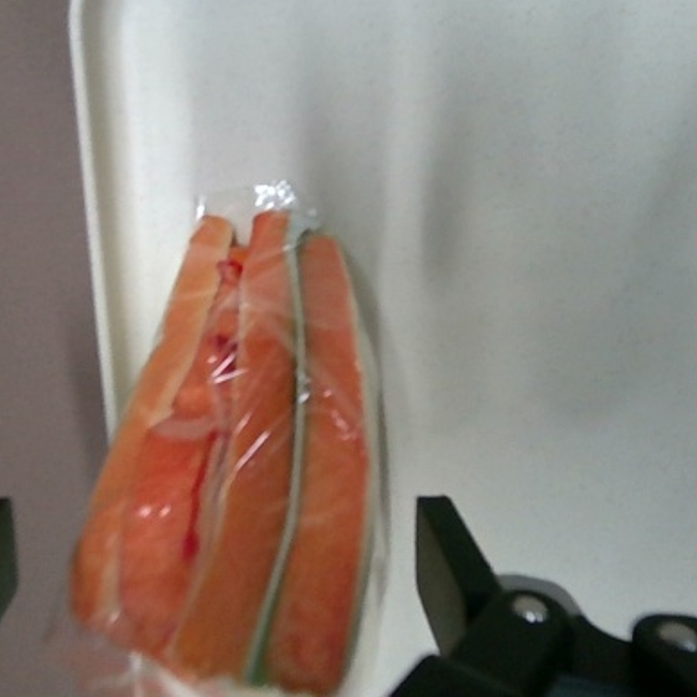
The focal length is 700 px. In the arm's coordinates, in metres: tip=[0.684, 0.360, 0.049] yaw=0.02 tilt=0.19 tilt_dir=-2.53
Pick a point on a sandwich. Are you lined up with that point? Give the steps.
Sandwich: pixel (238, 484)
Where the gripper would land: (221, 504)
Gap right in the picture: about 0.009 m
Gap up in the picture: about 0.020 m
Picture right, in the arm's axes = (cos(yaw), sin(yaw)) = (cos(0.02), sin(0.02)) = (1.000, 0.020)
Picture up, in the arm's axes = (-sin(yaw), cos(yaw)) = (-0.020, 1.000)
Move = gap right * picture right + gap up * picture up = 0.009 * (1.000, 0.020) + 0.020 * (-0.020, 1.000) = (0.009, 0.020) m
Target = tip + move = (0.684, 0.360) + (0.009, 0.020) = (0.693, 0.380) m
Length of the move = sqrt(0.009^2 + 0.020^2) = 0.022 m
Lined up (within 0.02 m)? 0.022 >= 0.02, so no
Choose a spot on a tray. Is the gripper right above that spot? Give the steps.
Tray: pixel (545, 194)
Where the gripper would land: (221, 504)
Gap right in the picture: about 0.076 m
Gap up in the picture: about 0.062 m
Picture right, in the arm's axes = (cos(yaw), sin(yaw)) = (cos(0.02), sin(0.02)) = (1.000, 0.020)
Picture up, in the arm's axes = (-sin(yaw), cos(yaw)) = (-0.020, 1.000)
Move = gap right * picture right + gap up * picture up = 0.076 * (1.000, 0.020) + 0.062 * (-0.020, 1.000) = (0.075, 0.064) m
Target = tip + move = (0.684, 0.360) + (0.075, 0.064) = (0.759, 0.424) m
Length of the move = sqrt(0.075^2 + 0.064^2) = 0.099 m
Lined up (within 0.02 m)? 0.099 >= 0.02, so no
